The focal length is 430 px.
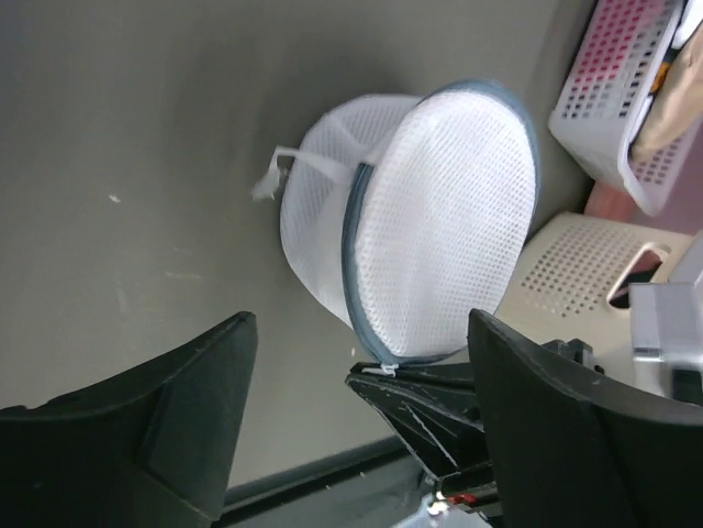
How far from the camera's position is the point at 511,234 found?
0.950 ft

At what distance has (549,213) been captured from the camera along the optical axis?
0.61m

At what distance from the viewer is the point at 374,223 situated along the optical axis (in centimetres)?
20.5

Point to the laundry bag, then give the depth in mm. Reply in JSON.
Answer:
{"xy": [428, 220], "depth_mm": 235}

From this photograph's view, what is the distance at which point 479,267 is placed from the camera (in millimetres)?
282

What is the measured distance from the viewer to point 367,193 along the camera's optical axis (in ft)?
0.66

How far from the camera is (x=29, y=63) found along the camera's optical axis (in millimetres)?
191

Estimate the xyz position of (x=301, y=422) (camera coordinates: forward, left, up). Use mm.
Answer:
(393, 51, -145)

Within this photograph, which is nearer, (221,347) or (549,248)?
(221,347)

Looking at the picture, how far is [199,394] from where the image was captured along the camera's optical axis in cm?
9.7

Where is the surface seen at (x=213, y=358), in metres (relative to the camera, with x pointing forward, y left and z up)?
(0.107, 0.036, -0.023)

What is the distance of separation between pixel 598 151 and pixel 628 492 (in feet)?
1.68

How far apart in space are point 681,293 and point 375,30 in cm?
25.7

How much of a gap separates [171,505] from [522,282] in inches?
20.20

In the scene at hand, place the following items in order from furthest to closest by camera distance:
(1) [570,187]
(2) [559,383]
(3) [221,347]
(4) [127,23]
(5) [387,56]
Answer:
(1) [570,187] > (5) [387,56] > (4) [127,23] > (3) [221,347] > (2) [559,383]

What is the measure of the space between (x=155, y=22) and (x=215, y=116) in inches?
2.15

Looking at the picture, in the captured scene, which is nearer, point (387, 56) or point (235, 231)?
point (235, 231)

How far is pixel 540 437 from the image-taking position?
3.41 inches
